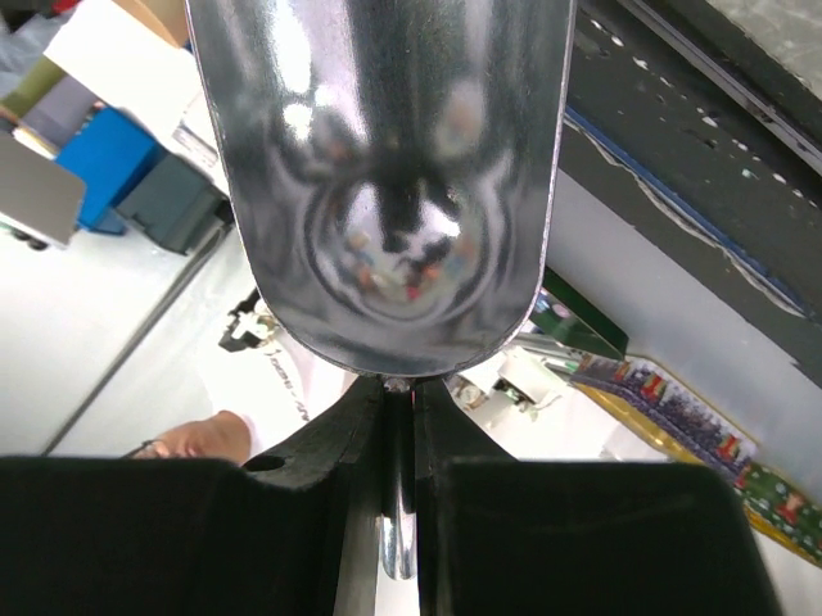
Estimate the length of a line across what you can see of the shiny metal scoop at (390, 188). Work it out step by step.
True size: about 7.4 cm
Edge pixels: (230, 188), (551, 188)
Size in the image = 551 - 230 = 321 px
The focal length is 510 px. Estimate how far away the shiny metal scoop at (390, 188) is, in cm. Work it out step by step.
Depth = focal length * true size / size in the image = 510 * 7.4 / 321 = 11.8 cm
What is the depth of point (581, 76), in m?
0.242
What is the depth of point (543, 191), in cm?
11.6
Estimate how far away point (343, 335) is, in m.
0.121
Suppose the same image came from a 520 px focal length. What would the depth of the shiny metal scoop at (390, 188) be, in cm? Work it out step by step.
Depth = focal length * true size / size in the image = 520 * 7.4 / 321 = 12.0 cm
